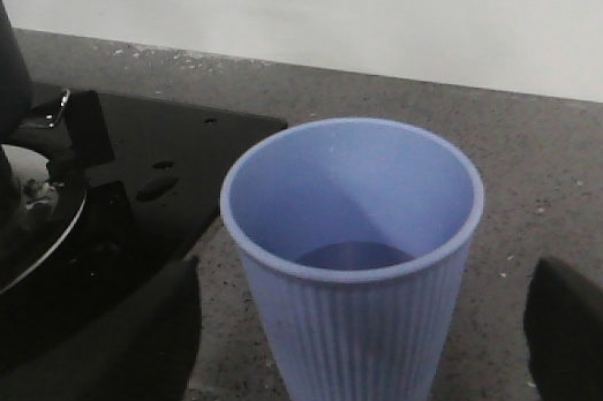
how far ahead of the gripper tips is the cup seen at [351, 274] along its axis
About 31 mm along the axis.
